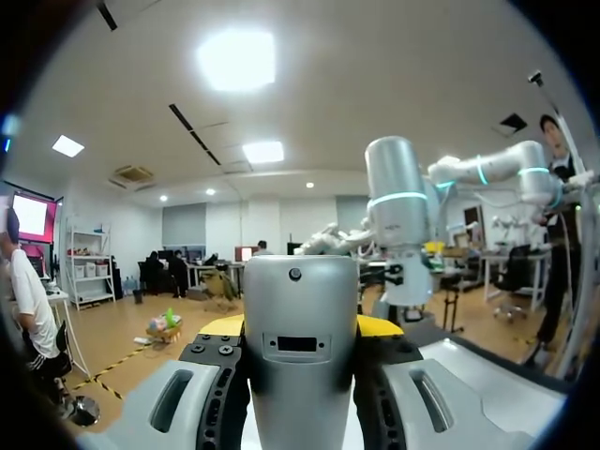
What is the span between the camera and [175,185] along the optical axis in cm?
351.5

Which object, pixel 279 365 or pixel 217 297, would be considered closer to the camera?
pixel 279 365

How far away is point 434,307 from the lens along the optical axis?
2.380 meters

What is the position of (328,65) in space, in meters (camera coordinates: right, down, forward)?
(0.213, -1.508, 1.316)

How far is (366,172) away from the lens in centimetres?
391.4

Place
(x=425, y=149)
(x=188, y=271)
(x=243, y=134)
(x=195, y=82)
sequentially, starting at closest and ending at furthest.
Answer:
1. (x=195, y=82)
2. (x=243, y=134)
3. (x=425, y=149)
4. (x=188, y=271)

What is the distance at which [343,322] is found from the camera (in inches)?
2.83

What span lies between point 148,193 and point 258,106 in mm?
3660

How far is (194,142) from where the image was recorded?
2.320 metres

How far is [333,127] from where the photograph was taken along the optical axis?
240.9 centimetres

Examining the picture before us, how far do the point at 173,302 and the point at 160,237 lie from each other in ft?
7.451

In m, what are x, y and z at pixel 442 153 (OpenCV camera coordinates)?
(2.551, -1.456, 2.813)

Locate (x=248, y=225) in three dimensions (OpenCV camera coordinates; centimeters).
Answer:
(-136.1, -15.6, 470.0)

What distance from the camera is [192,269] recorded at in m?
4.420

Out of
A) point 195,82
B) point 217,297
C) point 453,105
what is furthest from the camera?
point 217,297

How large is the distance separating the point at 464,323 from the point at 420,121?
265.9 cm

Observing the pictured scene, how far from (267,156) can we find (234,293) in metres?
2.472

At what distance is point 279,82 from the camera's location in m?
1.535

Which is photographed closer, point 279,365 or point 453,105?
point 279,365

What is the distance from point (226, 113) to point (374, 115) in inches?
71.13

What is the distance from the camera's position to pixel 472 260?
3.088 metres

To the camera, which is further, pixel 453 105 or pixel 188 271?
pixel 188 271

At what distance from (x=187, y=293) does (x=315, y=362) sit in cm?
489.8
